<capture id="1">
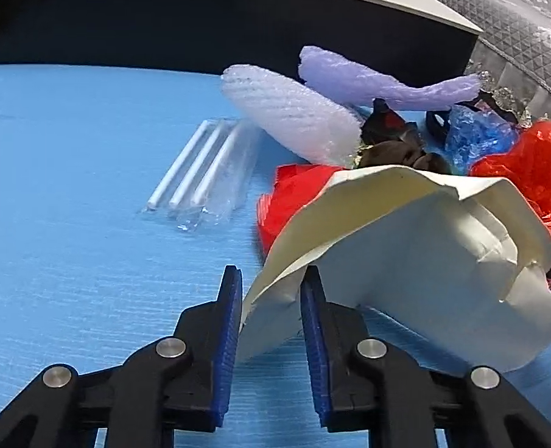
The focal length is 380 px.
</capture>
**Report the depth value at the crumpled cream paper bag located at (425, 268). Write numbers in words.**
Five inches.

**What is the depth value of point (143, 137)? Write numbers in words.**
Ten inches.

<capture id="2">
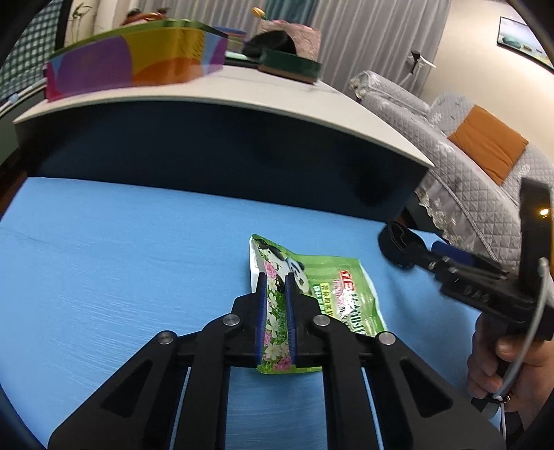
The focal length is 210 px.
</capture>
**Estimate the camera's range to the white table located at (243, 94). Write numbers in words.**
Seven inches.

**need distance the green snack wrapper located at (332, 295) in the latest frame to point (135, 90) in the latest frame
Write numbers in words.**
Ten inches.

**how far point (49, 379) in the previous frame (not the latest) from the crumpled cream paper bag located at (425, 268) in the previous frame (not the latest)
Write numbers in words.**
Five inches.

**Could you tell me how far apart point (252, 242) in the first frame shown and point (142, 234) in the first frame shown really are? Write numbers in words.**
Two inches.

